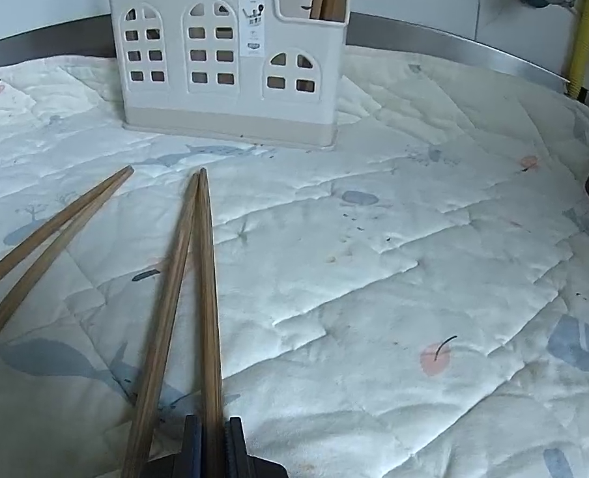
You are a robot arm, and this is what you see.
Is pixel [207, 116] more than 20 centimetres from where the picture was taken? Yes.
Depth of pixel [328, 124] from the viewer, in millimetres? 314
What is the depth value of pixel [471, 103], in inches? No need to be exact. 14
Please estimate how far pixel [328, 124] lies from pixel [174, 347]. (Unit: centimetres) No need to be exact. 23
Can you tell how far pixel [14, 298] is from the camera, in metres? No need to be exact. 0.15
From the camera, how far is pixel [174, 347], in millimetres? 142
